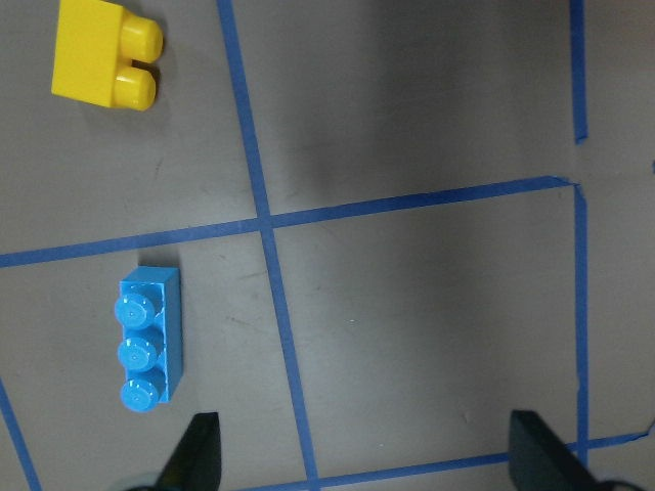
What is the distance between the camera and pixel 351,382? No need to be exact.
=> 394 mm
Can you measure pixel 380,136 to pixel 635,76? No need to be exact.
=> 186 mm
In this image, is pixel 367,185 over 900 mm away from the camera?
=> No
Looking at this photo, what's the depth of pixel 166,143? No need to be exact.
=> 341 mm
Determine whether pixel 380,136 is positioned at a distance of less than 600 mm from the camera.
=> Yes
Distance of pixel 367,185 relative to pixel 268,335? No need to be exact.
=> 143 mm
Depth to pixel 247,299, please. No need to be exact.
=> 373 mm
